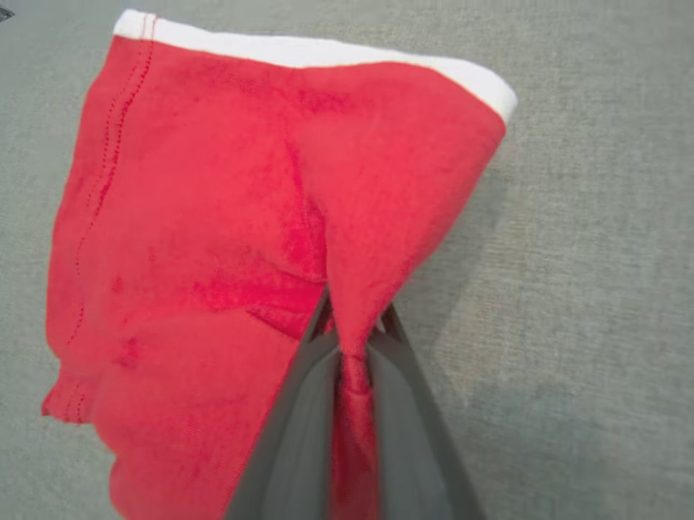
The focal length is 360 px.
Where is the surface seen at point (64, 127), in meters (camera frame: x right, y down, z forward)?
(-0.188, -0.089, 0.226)

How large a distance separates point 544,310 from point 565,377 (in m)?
0.022

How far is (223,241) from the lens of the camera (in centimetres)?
14.1

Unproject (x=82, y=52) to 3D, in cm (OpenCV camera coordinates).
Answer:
(-20.0, -15.7, 25.4)

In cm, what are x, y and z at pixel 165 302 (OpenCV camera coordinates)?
(-7.5, 1.8, 14.5)

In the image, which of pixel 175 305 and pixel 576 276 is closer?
pixel 576 276

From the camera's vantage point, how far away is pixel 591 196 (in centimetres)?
12.8

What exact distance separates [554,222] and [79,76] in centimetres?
31.0

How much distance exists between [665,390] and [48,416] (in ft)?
0.813

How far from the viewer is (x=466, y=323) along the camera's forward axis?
125 millimetres

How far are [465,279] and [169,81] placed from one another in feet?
0.498

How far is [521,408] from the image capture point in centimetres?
11.5

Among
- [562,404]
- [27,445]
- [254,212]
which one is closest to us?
[562,404]

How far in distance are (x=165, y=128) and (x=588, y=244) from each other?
0.176 meters

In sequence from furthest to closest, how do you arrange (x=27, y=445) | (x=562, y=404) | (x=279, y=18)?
(x=279, y=18) → (x=27, y=445) → (x=562, y=404)

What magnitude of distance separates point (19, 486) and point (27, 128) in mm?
231

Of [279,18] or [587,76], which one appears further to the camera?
[279,18]

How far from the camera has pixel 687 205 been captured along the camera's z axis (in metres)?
0.120

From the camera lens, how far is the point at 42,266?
0.627ft

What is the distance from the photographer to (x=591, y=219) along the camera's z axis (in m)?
0.126

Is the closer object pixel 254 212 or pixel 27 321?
pixel 254 212

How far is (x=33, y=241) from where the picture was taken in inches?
7.87

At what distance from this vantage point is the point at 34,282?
0.189 meters
